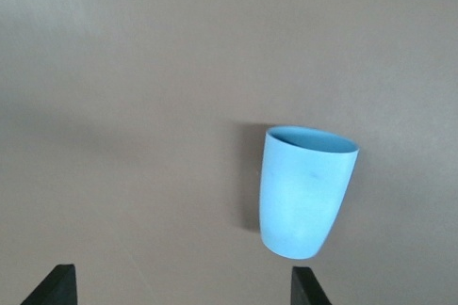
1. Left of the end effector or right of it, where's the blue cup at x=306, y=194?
The answer is right.
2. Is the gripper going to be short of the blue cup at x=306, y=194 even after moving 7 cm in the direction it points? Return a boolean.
True
